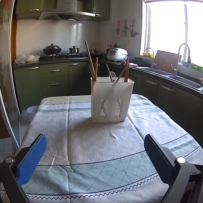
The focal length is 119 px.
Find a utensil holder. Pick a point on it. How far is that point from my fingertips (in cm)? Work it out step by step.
Where the fingertips would meet: at (95, 133), depth ≈ 13.1 cm
Utensil holder: at (112, 99), depth ≈ 39.8 cm
Ahead = object depth - fingertip depth = 39.8 - 13.1 = 26.7 cm
Right of the fingertips ≈ 5.7 cm
Down from the fingertips ≈ -4.4 cm
Straight-line distance = sqrt(ahead^2 + right^2 + down^2) = sqrt(26.7^2 + 5.7^2 + (-4.4)^2) = 27.7 cm
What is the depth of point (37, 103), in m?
1.77
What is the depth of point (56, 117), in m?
0.45
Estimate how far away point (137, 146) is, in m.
0.33
